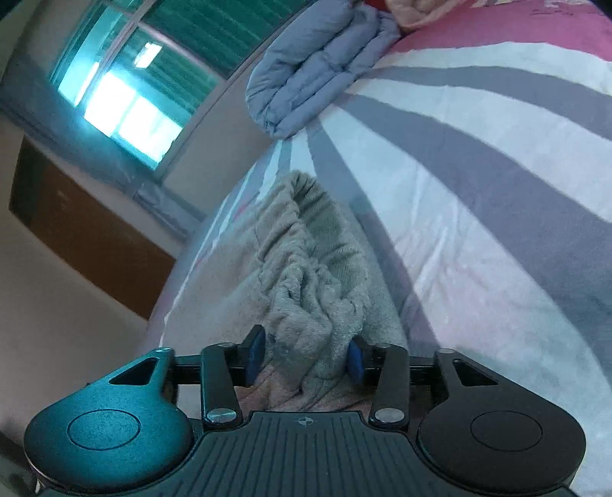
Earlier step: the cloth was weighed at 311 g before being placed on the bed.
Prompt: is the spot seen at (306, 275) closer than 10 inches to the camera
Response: Yes.

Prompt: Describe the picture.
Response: A two-fingered gripper is at a bundled grey cloth on a bed with a striped sheet, with a folded light blue-grey quilt and a window behind.

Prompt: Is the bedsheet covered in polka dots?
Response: No, it has stripes.

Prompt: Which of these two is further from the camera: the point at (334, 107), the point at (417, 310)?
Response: The point at (334, 107).

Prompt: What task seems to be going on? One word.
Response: Folding

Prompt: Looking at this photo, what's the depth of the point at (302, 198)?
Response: 7.9 inches.

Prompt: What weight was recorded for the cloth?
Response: The cloth was recorded at 311 g.

